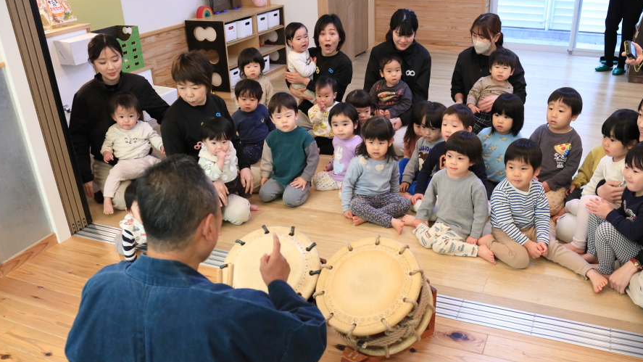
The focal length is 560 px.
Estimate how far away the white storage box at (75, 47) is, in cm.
381.6
